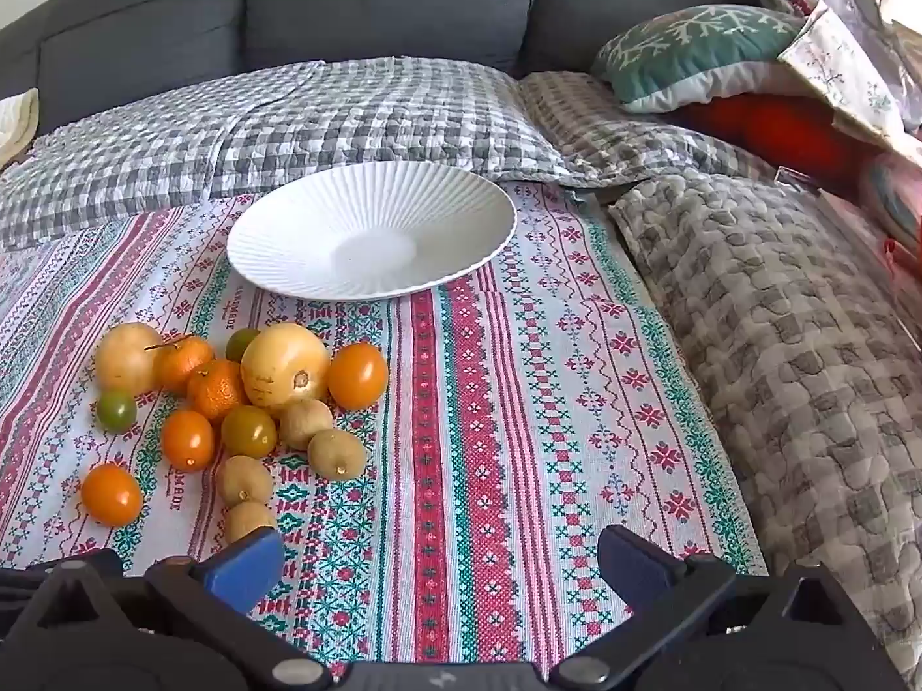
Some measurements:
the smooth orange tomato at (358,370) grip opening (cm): 3.4
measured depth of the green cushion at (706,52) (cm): 35.5
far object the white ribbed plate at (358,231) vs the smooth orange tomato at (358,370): white ribbed plate
